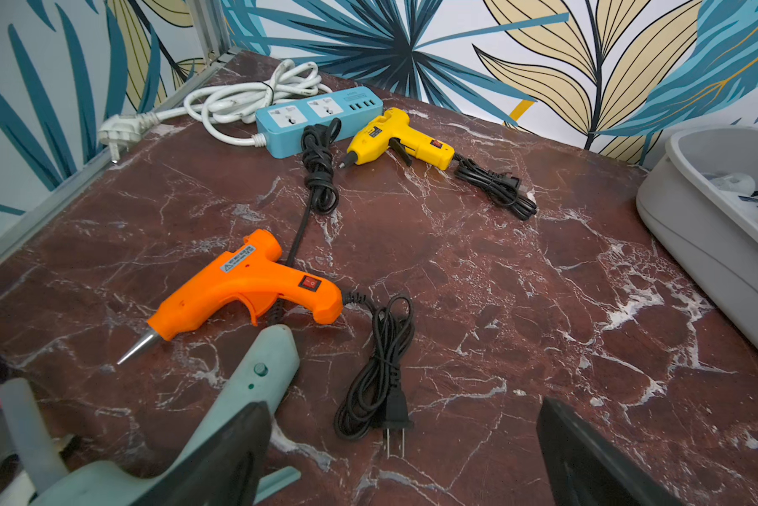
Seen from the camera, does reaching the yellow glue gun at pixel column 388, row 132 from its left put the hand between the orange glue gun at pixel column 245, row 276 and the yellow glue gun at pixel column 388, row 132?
Yes

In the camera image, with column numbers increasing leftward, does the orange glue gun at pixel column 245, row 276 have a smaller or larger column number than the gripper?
Larger

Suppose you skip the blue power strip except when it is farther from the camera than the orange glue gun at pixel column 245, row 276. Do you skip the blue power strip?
No

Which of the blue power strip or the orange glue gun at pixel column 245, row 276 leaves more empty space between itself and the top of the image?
The orange glue gun

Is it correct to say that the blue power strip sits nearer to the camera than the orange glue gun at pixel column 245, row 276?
No

